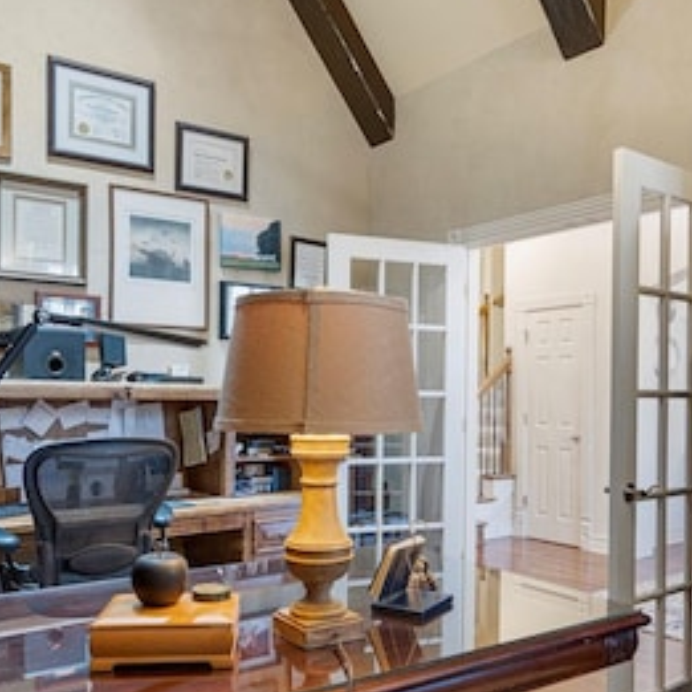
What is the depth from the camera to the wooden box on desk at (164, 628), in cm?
129.4
